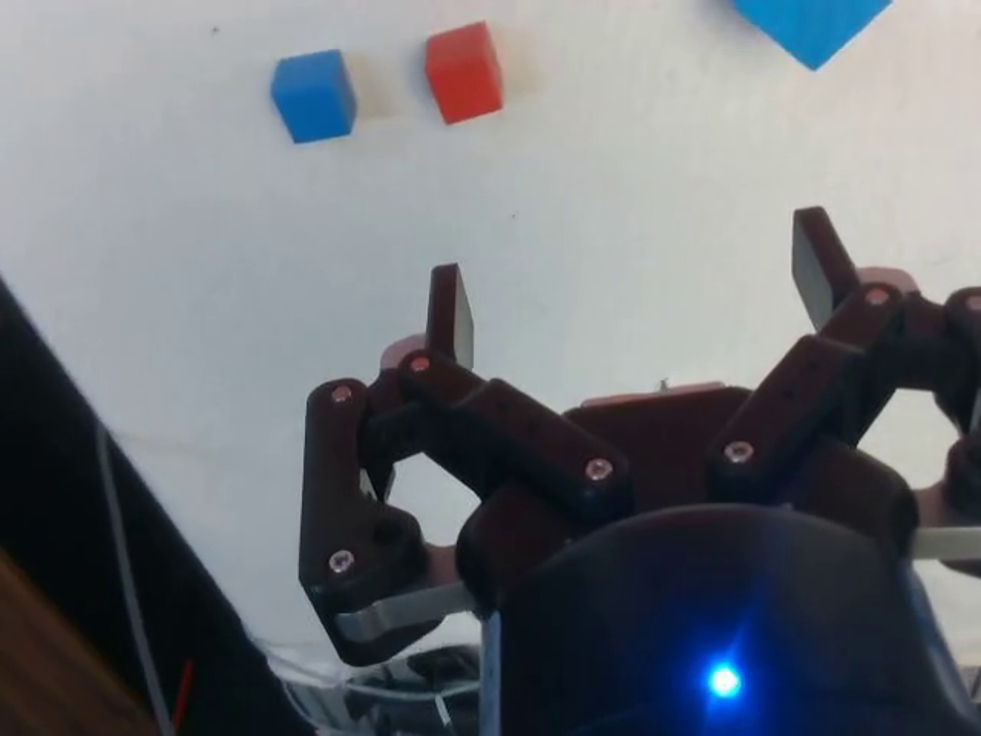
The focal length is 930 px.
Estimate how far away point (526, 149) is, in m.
0.478
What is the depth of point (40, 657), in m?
0.982
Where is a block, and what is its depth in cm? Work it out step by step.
Pixel: (462, 57)
Endpoints: (450, 29), (476, 116)
Apparent size = √((476 - 450)² + (116 - 29)²) = 91 px
Real size ≈ 4.0 cm
Distance from the camera = focal length × real size / apparent size = 930 × 4.0 / 91 = 40.9 cm
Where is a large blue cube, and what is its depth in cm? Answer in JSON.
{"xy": [813, 29], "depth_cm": 37.6}
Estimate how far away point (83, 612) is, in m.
1.135
